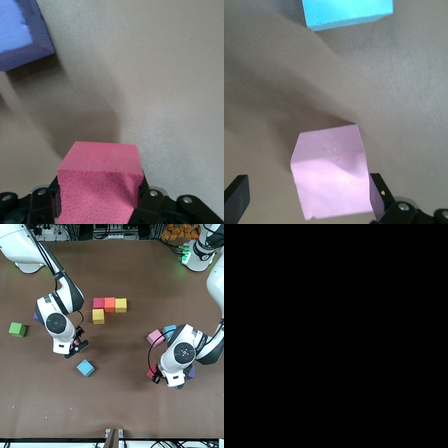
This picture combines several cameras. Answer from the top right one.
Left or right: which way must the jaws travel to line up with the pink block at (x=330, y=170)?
right
